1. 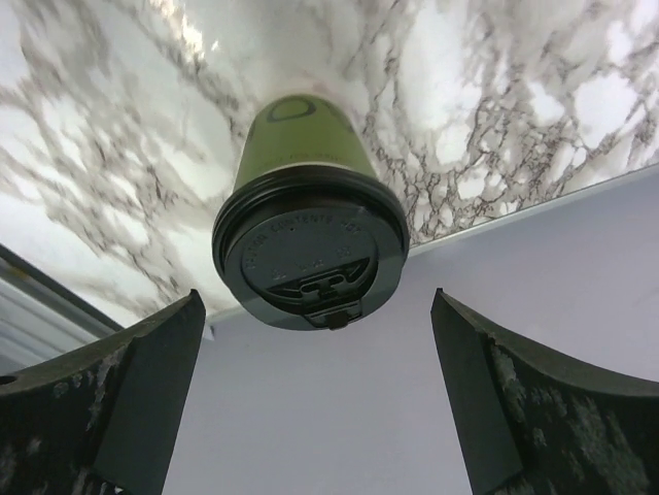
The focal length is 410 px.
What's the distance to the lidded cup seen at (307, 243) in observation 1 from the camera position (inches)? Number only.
7
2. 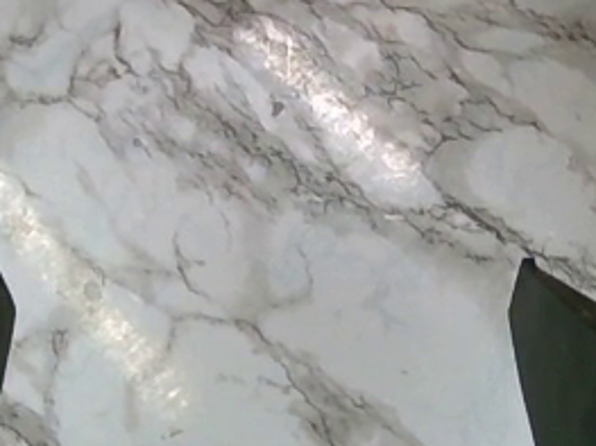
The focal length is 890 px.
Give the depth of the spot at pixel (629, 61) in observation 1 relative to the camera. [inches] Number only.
10
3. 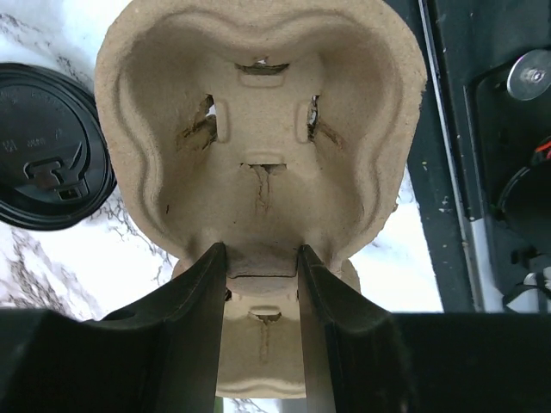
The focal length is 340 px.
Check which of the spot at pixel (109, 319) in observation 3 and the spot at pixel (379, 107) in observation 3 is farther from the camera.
spot at pixel (379, 107) in observation 3
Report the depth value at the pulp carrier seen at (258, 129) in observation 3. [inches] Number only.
6
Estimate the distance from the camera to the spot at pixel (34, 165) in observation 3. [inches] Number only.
8
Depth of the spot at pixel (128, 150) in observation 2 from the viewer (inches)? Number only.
17
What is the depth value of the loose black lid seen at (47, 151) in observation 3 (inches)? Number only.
8
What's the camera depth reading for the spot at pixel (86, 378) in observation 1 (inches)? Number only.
3
